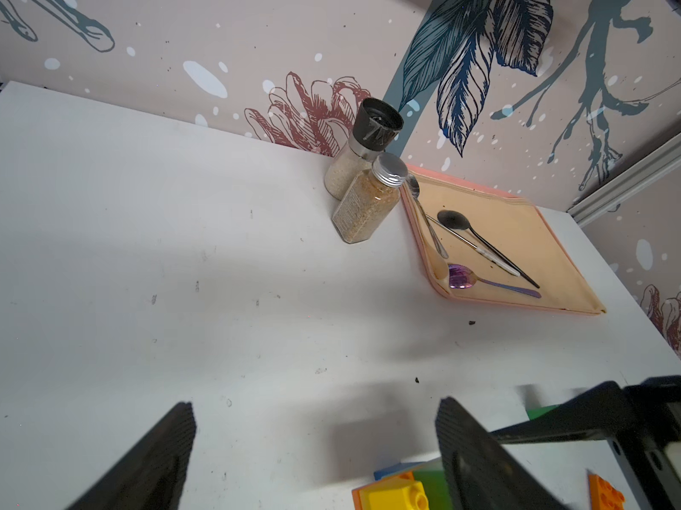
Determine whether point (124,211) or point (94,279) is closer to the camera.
Point (94,279).
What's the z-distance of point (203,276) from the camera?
Around 288 mm.
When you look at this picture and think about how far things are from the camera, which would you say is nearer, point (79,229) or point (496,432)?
Point (496,432).
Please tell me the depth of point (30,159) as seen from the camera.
Around 271 mm.
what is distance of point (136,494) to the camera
Around 63 mm.
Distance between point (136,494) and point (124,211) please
Around 306 mm.
